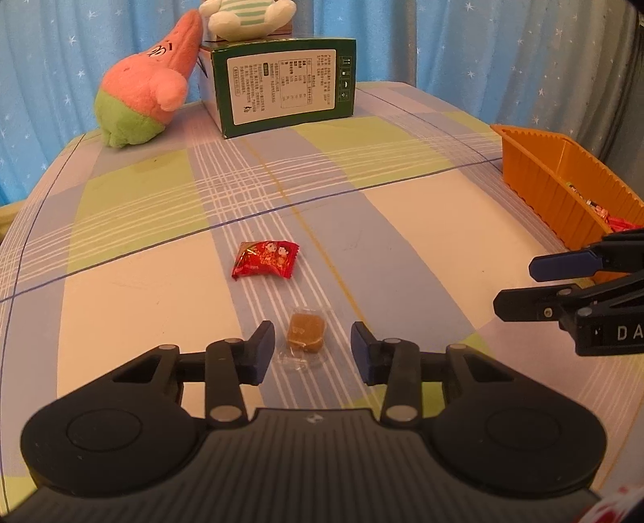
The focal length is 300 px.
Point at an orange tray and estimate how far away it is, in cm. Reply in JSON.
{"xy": [528, 158], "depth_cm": 25.4}
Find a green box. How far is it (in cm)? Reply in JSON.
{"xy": [267, 84], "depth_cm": 34.3}
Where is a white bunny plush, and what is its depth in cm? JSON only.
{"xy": [233, 20], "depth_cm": 28.0}
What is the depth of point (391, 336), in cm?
18.3
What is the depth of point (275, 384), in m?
0.16
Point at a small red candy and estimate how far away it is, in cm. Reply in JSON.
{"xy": [256, 256], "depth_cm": 20.5}
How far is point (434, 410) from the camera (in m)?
0.14
